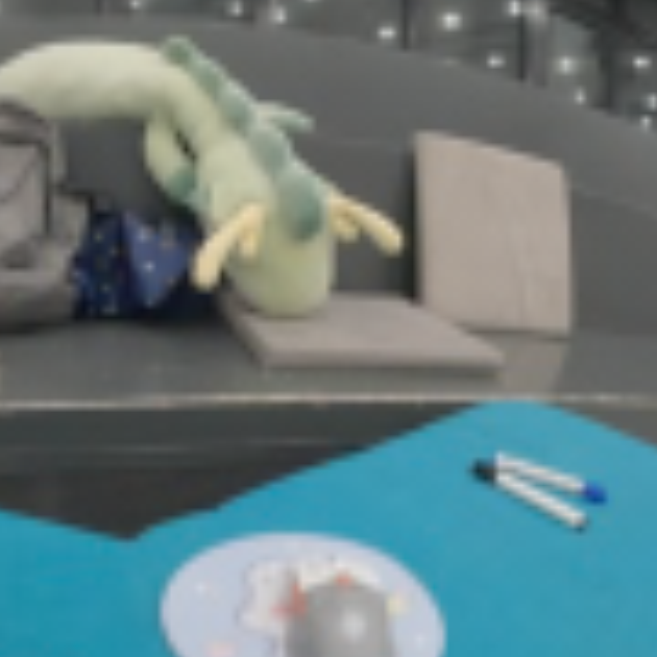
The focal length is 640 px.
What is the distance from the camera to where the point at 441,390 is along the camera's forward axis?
0.99 metres

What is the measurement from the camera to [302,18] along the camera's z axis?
2758mm

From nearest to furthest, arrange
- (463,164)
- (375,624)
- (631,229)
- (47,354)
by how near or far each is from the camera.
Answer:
(375,624) → (47,354) → (463,164) → (631,229)

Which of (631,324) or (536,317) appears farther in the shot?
(631,324)

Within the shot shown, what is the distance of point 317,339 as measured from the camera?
1.06 metres

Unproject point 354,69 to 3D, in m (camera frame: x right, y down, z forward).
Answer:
(0.113, -0.854, 1.976)

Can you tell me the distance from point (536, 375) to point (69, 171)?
1.00 meters

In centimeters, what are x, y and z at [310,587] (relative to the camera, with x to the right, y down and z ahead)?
(-0.8, 16.4, 38.6)

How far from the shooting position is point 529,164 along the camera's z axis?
1.58 meters

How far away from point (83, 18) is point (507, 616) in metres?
1.84

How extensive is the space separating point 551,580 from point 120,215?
99.0 centimetres

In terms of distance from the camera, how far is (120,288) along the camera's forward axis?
1.17 m

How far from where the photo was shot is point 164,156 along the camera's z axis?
1240mm

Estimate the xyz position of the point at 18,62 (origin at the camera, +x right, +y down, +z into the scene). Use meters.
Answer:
(-0.680, -0.670, 1.292)

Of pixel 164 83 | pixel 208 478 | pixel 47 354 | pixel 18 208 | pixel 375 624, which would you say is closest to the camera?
pixel 375 624

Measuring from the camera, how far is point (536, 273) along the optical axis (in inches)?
62.36

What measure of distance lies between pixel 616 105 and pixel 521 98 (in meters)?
1.72

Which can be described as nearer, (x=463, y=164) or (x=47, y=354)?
(x=47, y=354)

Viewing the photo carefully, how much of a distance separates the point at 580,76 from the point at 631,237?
2029mm

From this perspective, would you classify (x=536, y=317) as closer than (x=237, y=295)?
No

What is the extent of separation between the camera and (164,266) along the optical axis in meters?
1.14

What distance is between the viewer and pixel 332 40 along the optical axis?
6.328ft

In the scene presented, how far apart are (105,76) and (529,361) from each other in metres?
1.04
